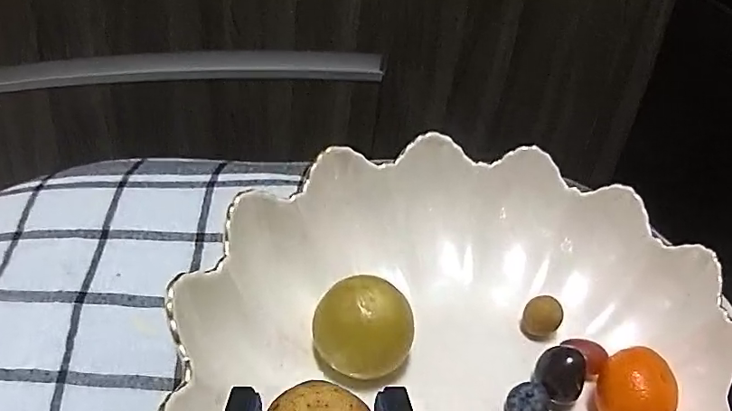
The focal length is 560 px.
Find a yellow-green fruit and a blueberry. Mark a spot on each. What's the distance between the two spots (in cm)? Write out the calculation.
Yellow-green fruit: pixel (362, 326), depth ≈ 24.1 cm
Blueberry: pixel (526, 402), depth ≈ 24.2 cm
Offset in the image plane ≈ 8.6 cm
Depth offset = 24.2 - 24.1 = 0.1 cm
Distance = √(offset in the image plane² + depth offset²) = √(8.6² + 0.1²) = 8.6 cm
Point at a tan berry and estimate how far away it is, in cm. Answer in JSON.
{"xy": [540, 316], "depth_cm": 27.8}
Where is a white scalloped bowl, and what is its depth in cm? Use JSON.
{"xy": [467, 243], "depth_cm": 31.3}
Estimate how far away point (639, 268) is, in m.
0.278
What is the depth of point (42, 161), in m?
0.723
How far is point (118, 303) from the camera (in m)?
0.292
